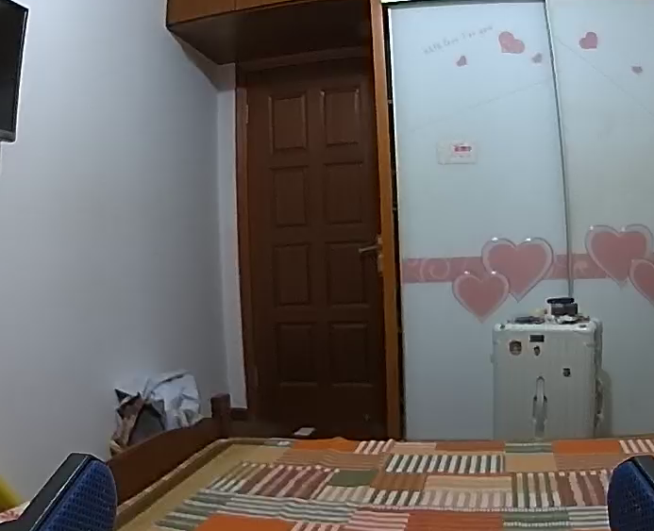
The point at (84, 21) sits 198.1 centimetres from the camera.
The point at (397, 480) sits 123.2 centimetres from the camera.
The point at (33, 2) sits 167.9 centimetres from the camera.
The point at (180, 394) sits 215.7 centimetres from the camera.
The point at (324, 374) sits 304.7 centimetres from the camera.
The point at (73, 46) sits 192.6 centimetres from the camera.
